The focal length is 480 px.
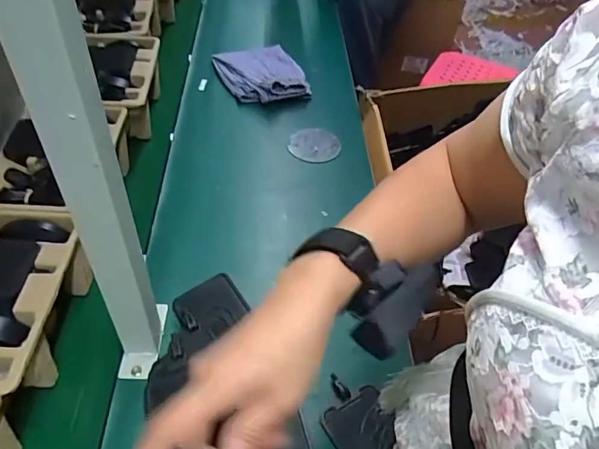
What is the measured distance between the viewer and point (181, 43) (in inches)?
45.75

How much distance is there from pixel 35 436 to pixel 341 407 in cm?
32.9

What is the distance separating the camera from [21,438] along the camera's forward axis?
1.637 feet

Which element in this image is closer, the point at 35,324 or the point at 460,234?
the point at 460,234

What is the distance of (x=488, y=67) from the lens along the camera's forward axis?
1.578 m

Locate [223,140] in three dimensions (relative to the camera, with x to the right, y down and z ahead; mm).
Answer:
(-134, -148, 842)

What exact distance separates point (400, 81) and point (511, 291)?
77.88 inches

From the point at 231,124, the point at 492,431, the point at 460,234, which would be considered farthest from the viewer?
the point at 231,124

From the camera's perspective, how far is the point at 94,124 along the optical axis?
33.8 cm

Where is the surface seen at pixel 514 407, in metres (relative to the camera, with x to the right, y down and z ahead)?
(0.092, 0.079, 0.206)

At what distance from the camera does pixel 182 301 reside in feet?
1.934

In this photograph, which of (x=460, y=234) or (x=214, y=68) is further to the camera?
(x=214, y=68)

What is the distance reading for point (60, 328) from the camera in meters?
0.600

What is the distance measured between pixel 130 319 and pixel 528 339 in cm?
41.1

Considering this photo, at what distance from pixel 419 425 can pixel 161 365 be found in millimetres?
302

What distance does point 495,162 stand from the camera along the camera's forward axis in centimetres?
31.8

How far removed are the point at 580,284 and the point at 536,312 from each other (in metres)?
0.022

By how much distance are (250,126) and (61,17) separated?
23.61 inches

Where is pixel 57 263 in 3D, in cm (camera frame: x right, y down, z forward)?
(-26.4, 4.2, 52.4)

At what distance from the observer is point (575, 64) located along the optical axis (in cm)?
22.5

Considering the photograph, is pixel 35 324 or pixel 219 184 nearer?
pixel 35 324

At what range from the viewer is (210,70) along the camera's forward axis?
3.301 feet

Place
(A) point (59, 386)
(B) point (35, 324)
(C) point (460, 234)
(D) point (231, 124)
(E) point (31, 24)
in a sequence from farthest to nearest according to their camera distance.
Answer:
1. (D) point (231, 124)
2. (A) point (59, 386)
3. (B) point (35, 324)
4. (C) point (460, 234)
5. (E) point (31, 24)
